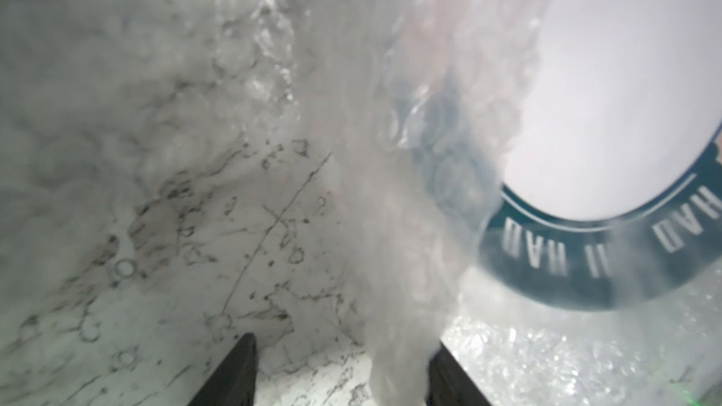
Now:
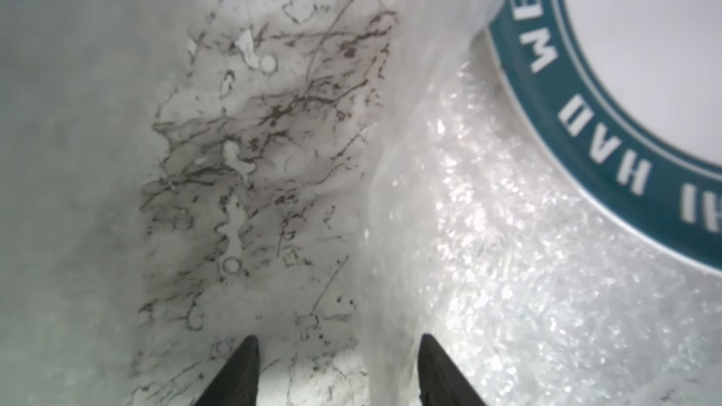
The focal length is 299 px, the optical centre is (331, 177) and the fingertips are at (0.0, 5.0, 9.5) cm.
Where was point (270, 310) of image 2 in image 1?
[175, 313]
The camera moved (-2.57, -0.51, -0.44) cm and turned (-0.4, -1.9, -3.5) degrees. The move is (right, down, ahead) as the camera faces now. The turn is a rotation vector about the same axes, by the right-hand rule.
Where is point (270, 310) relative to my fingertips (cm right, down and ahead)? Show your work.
Match in image 1: (175, 313)
Lens distortion: small
With the camera's turn undone = (175, 313) rotated by (0.4, 1.9, 3.5) degrees = (180, 299)
Parallax in x = 180 - 270 = -90 px
Pixels from centre = 180 - 331 = -151 px
Depth = (focal length * move right - pixels from centre * move ahead) / parallax = (299 * (-2.57) - (-151) * (-0.44)) / (-90) = (-768.43 - 66.44) / (-90) = -834.87 / (-90) = 9.3 cm
Right of the camera ≈ -1.9 cm
Down from the camera ≈ 3.8 cm
From the fingertips = (right, down, depth) - fingertips = (-1.9, 3.8, 9.3) - (0.0, 5.0, 9.5) = (-1.9, -1.2, -0.2) cm
Between the fingers? maybe
